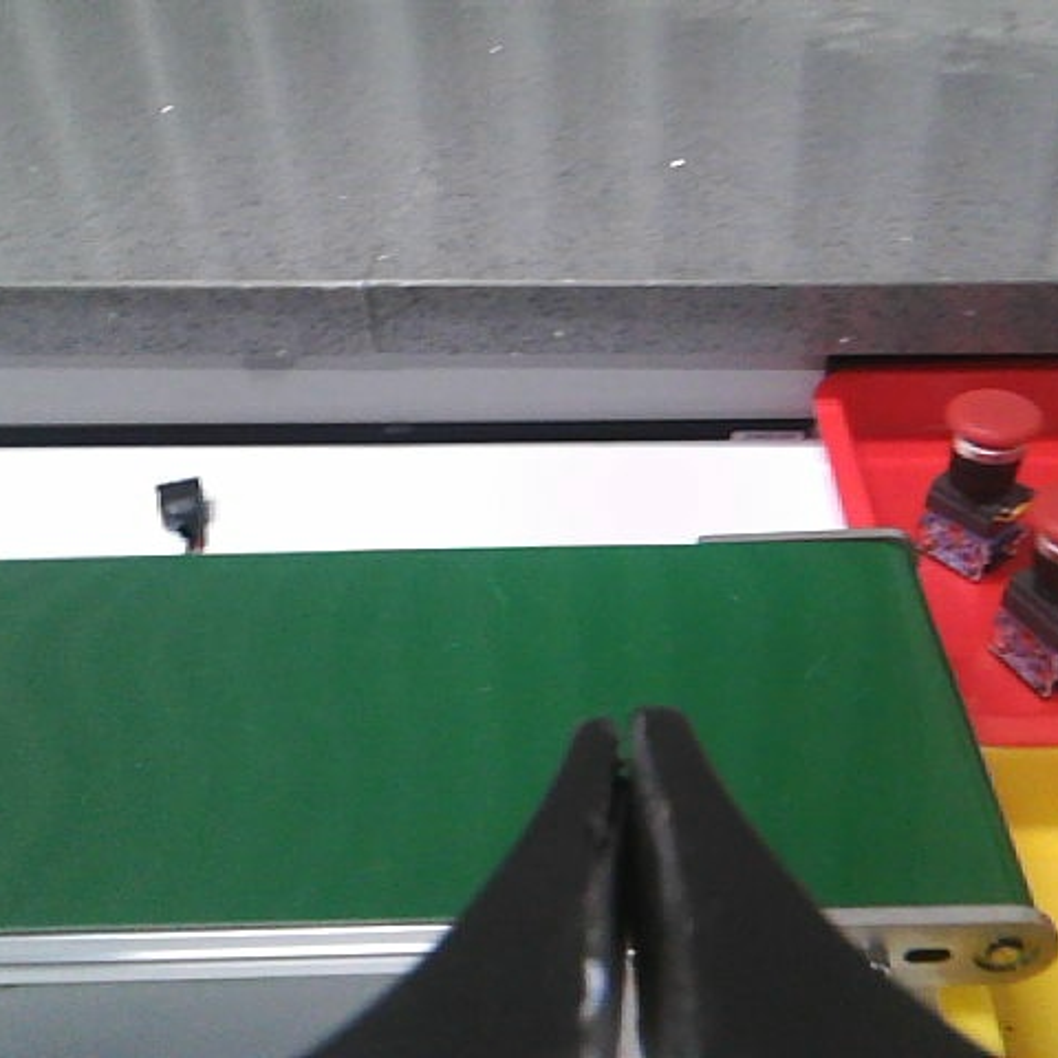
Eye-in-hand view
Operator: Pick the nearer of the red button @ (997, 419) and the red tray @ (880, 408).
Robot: the red button
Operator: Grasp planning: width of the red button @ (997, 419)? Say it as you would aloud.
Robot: four centimetres
